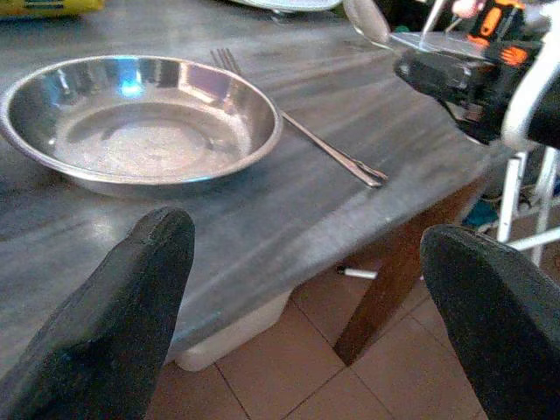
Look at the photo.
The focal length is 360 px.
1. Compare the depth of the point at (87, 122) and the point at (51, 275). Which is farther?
The point at (87, 122)
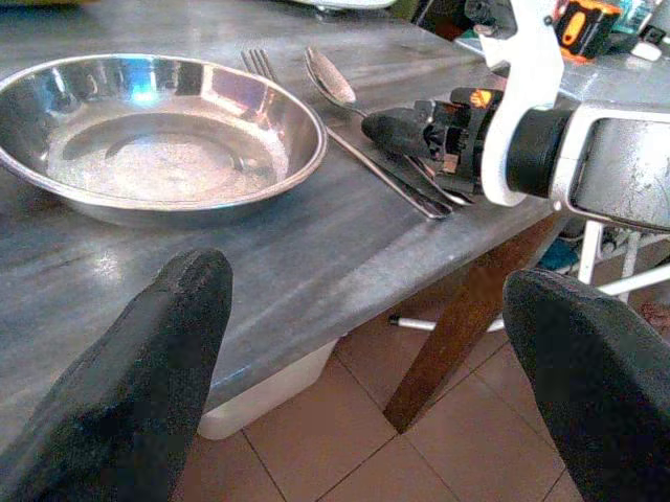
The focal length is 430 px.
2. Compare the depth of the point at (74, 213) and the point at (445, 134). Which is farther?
The point at (445, 134)
